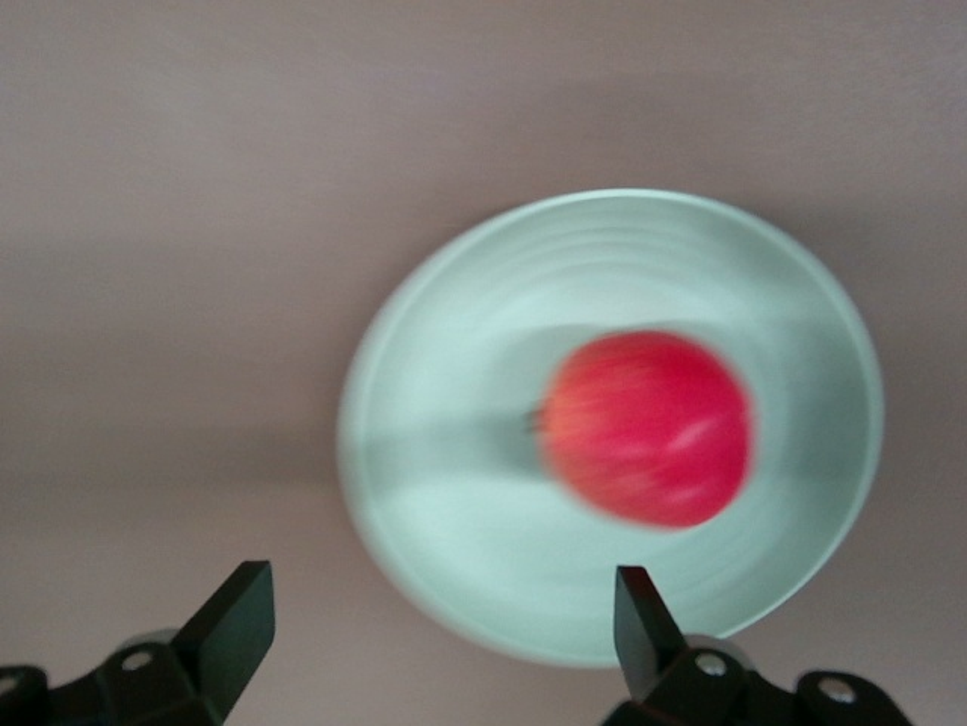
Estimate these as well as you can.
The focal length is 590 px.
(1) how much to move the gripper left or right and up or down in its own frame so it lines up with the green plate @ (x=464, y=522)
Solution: right: 1 millimetre, then down: 28 millimetres
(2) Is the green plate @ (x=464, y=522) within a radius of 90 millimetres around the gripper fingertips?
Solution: nope
